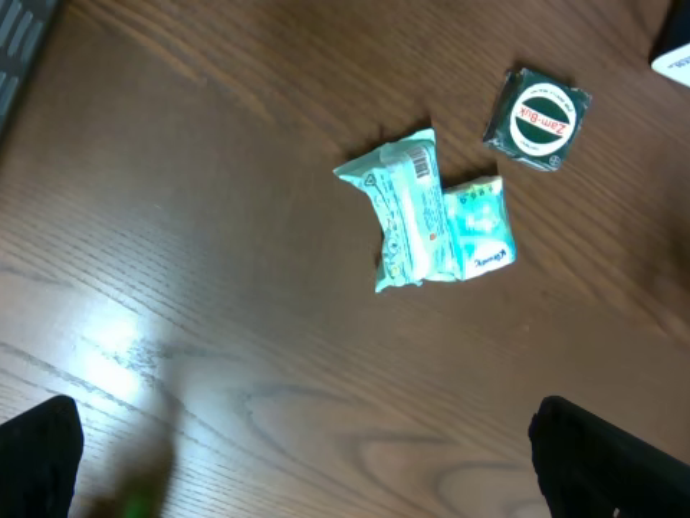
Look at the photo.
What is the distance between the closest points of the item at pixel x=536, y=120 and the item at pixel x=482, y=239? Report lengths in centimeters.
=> 2.2 cm.
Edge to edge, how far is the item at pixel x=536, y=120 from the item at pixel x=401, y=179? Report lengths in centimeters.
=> 4.4 cm.
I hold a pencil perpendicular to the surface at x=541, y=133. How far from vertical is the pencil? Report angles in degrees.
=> 12°.
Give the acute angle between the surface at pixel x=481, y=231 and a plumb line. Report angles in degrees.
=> 82°.
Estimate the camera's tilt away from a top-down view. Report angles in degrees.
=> 19°.
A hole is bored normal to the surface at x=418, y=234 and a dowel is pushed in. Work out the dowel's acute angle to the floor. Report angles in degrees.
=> 84°.
